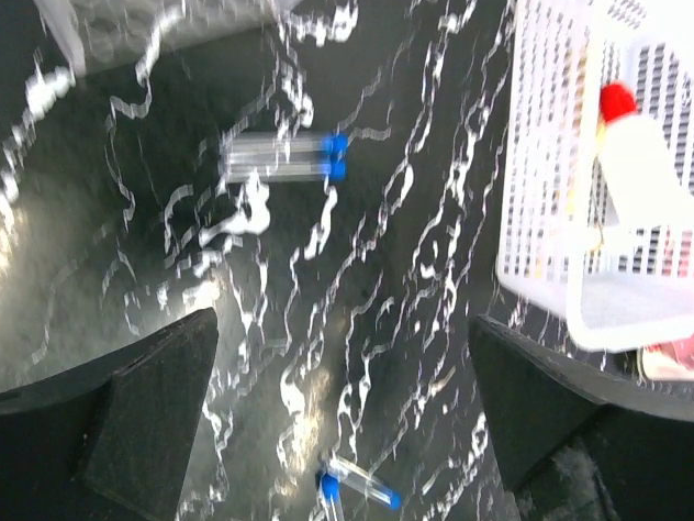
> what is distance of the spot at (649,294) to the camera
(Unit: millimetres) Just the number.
469
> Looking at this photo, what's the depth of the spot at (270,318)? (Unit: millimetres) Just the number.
299
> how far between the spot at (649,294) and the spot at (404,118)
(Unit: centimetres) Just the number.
35.1
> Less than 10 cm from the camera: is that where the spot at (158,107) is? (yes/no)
no
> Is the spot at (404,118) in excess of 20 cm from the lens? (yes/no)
yes
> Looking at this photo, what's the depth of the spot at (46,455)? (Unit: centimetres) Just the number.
6.3
